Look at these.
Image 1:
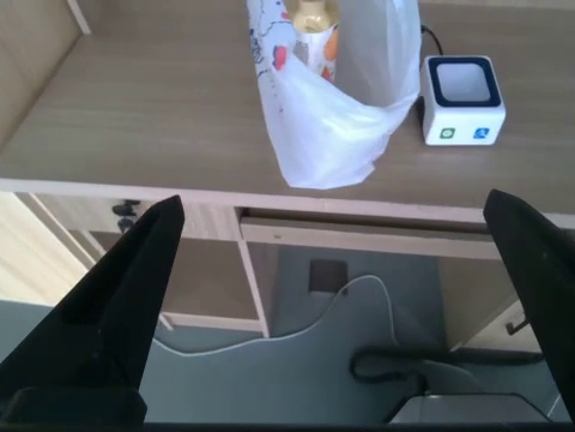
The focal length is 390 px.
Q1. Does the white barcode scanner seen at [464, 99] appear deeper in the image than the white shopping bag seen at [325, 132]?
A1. Yes

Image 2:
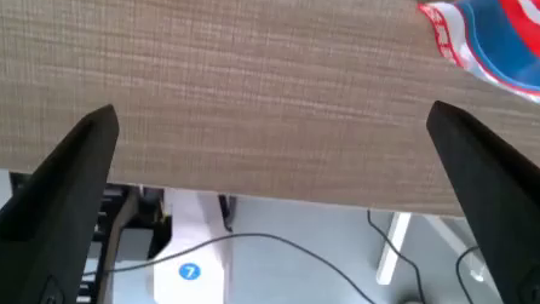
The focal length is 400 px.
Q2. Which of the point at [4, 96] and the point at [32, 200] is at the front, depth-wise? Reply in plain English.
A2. Between the point at [32, 200] and the point at [4, 96], the nearer to the camera turns out to be the point at [32, 200].

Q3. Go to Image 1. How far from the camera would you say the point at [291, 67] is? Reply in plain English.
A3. The photo places the point at [291, 67] at a depth of 36.8 centimeters.

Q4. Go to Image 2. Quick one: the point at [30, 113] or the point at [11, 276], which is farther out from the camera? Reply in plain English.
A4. Ranking the point at [11, 276] and the point at [30, 113] by depth, the farther comes out as the point at [30, 113].

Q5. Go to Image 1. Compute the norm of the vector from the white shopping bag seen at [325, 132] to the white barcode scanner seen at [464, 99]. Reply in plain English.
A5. The white barcode scanner seen at [464, 99] lies at a distance from the white shopping bag seen at [325, 132] of about 22.3 centimeters.

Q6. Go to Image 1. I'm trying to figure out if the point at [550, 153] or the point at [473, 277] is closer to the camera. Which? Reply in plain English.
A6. When the point at [550, 153] and the point at [473, 277] are compared by distance to the camera, the closer is the point at [550, 153].

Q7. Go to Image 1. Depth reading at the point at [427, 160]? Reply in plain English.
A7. The point at [427, 160] has a depth from the camera of 50.7 centimeters.

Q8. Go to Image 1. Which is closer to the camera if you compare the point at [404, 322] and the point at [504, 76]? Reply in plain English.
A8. Looking at the point at [404, 322] and the point at [504, 76], the camera sits closer to the point at [504, 76].

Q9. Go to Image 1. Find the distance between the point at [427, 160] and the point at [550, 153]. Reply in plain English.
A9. A straight line from the point at [427, 160] to the point at [550, 153] would be 16.4 centimeters long.

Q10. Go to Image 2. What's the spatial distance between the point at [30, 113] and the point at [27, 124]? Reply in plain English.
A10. The direct distance between the point at [30, 113] and the point at [27, 124] works out to 0.7 centimeters.

